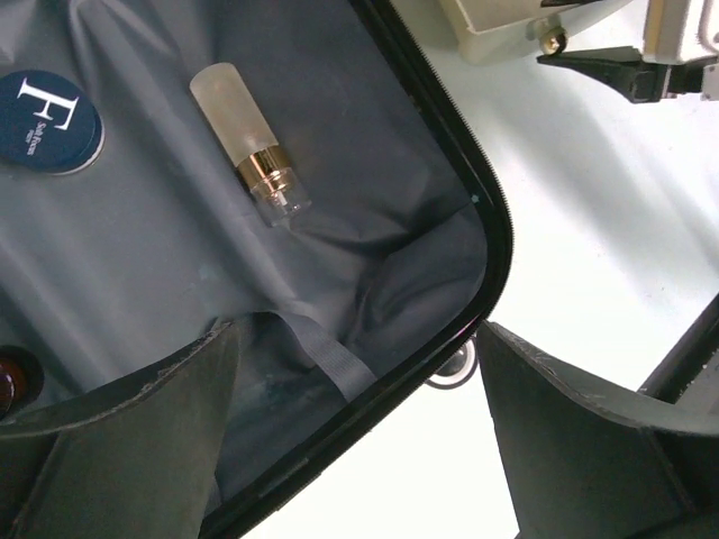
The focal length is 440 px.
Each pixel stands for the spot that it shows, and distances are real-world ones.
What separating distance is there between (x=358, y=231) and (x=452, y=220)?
0.079 metres

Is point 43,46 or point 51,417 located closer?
point 51,417

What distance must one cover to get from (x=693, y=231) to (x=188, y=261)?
530mm

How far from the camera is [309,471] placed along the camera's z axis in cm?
23.4

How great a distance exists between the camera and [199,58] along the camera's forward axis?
334 millimetres

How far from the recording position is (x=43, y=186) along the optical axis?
0.299 metres

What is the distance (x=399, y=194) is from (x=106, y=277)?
0.218 meters

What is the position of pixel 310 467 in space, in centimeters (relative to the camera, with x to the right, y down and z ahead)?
(-2.8, 10.5, 23.5)

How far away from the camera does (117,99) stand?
0.308 m

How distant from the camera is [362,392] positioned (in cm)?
26.1

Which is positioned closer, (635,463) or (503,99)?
(635,463)

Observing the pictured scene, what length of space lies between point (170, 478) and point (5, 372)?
25.0cm

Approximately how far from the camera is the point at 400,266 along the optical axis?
1.107 ft

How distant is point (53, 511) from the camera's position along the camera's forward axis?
0.205ft

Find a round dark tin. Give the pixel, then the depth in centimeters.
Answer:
[43, 107], 28.4 centimeters

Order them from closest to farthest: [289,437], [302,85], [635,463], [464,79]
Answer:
[635,463]
[289,437]
[302,85]
[464,79]

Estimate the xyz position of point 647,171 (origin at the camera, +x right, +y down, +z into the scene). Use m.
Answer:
(0.311, -0.111, 0.476)

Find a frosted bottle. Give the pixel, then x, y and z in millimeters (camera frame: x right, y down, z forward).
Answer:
[249,140], at (-85, -99, 327)

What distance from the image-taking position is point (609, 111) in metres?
0.465
